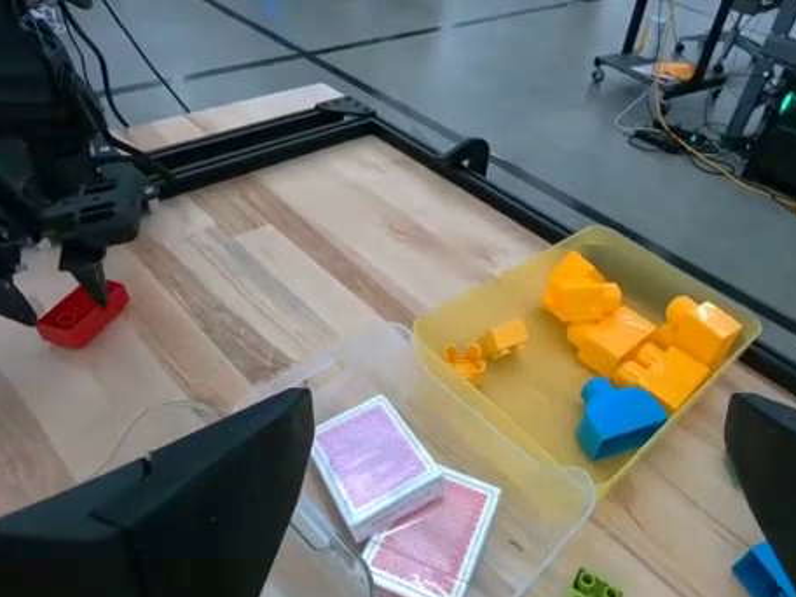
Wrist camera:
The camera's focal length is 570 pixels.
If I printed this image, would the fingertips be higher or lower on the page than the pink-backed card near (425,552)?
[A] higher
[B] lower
A
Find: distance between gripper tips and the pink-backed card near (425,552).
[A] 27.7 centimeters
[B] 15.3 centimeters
A
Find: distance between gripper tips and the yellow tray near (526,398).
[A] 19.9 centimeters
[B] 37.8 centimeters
B
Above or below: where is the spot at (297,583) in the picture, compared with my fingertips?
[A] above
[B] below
B
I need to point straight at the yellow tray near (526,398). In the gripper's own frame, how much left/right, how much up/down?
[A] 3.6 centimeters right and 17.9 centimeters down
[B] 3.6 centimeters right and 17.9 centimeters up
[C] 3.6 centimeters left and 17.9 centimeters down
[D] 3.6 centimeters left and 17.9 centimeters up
A
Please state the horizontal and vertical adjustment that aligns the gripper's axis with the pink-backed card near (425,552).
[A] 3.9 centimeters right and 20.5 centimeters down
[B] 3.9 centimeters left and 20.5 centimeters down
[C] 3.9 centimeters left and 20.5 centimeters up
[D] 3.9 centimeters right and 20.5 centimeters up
B
